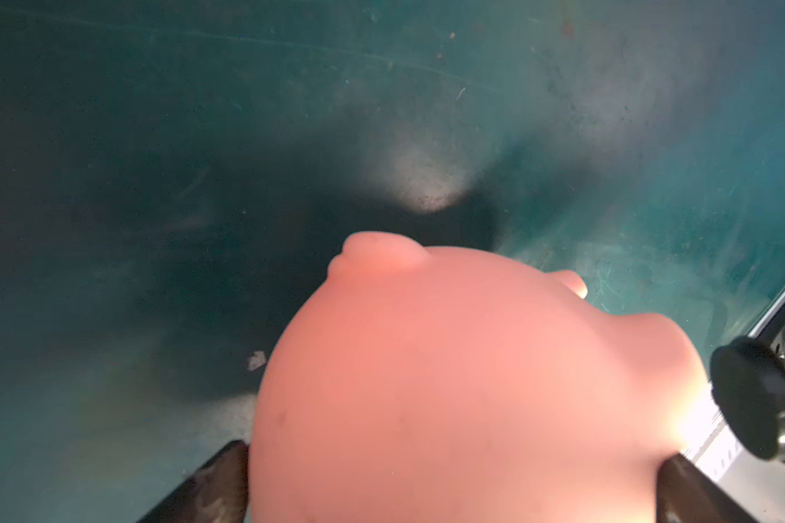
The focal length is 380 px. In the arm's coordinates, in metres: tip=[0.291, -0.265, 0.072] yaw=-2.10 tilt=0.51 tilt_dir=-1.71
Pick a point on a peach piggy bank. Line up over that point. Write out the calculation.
Peach piggy bank: at (466, 408)
Going straight down, the gripper lands at: (373, 314)
Gap right in the picture ~ -0.005 m, after correcting for the viewing angle (in raw pixels, the point is right of the landing spot)
Gap up in the picture ~ 0.022 m, after correcting for the viewing angle (in raw pixels, the point is below the landing spot)
Picture right, in the arm's axes = (cos(yaw), sin(yaw)) = (cos(-2.10), sin(-2.10)) = (-0.505, -0.863)
Picture up, in the arm's axes = (-sin(yaw), cos(yaw)) = (0.863, -0.505)
Move = gap right * picture right + gap up * picture up = -0.005 * (-0.505, -0.863) + 0.022 * (0.863, -0.505) = (0.022, -0.007) m
Target = tip + move = (0.291, -0.265) + (0.022, -0.007) = (0.313, -0.272) m
Length of the move = sqrt(0.022**2 + (-0.007)**2) = 0.023 m
Lined up before the move (within 0.02 m)? 0.023 >= 0.02, so no
